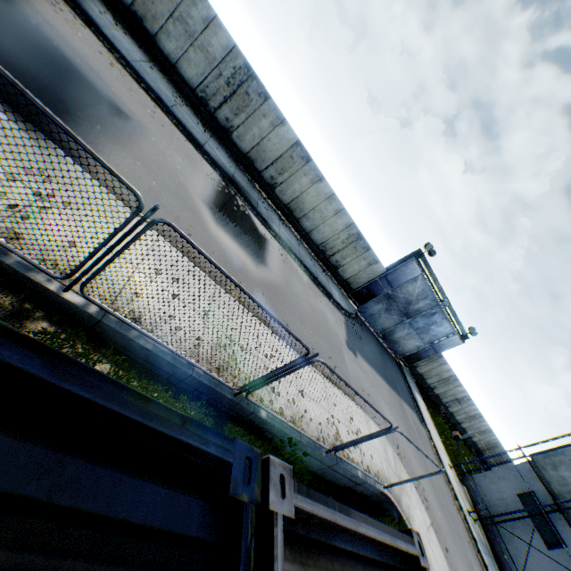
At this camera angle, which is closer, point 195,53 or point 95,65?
point 95,65

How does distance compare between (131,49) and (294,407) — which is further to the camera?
(131,49)

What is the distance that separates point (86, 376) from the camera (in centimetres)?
119

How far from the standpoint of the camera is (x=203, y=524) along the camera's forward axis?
139 cm

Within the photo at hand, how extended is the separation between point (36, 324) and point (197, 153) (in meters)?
10.4

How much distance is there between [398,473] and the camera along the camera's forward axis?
1190 cm

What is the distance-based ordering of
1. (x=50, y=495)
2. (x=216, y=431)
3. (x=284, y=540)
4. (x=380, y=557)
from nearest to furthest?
(x=50, y=495) < (x=216, y=431) < (x=284, y=540) < (x=380, y=557)

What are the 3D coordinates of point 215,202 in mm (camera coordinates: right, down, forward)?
(-2752, -3243, 11219)

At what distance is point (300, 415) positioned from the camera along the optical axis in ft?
26.4

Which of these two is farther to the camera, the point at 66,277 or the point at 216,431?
the point at 66,277

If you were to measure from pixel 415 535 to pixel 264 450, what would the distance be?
408cm

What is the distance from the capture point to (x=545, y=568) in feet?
56.7

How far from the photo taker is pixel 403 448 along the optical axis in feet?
48.8

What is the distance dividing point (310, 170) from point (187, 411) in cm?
1464

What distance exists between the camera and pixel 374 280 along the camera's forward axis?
69.5 ft

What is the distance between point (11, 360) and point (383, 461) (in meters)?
13.1

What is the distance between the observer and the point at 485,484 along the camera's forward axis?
21250mm

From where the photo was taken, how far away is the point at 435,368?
28609mm

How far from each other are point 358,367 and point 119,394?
15608 millimetres

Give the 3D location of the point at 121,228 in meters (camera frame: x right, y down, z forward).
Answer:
(-2.17, -0.75, 3.79)

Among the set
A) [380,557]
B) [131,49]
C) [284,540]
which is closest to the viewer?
[284,540]

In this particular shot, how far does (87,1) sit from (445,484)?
3002 cm

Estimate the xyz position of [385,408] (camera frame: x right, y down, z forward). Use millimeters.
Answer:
(5600, 6845, 15930)
